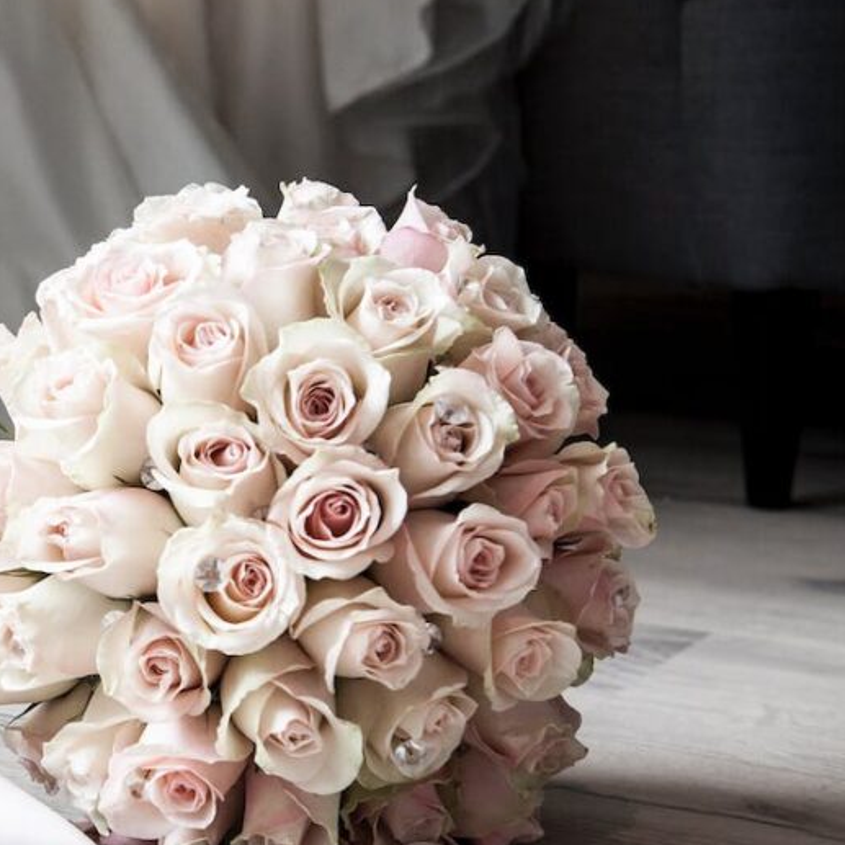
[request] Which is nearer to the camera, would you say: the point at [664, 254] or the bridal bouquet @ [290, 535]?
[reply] The bridal bouquet @ [290, 535], it seems.
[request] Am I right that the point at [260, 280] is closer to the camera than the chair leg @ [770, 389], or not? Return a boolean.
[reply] True
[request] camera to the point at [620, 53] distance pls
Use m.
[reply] Estimated at 1.794 metres.
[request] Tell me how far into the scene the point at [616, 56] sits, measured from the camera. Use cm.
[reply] It's about 179.7 centimetres away.
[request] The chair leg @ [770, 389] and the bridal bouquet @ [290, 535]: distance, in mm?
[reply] Close to 768 millimetres.
